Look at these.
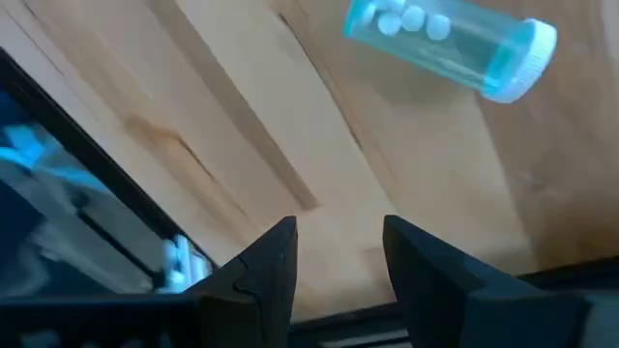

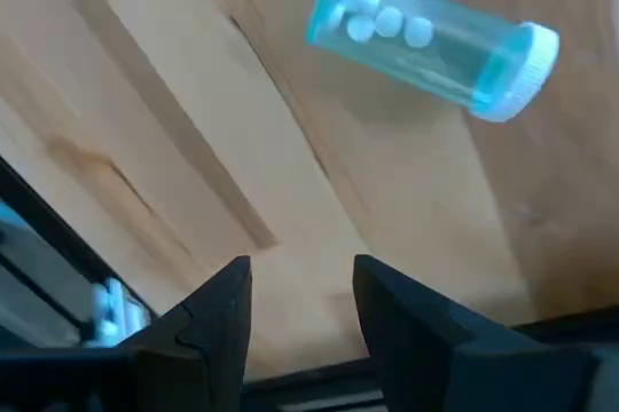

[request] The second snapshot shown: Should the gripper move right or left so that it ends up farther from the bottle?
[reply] left
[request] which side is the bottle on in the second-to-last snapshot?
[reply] right
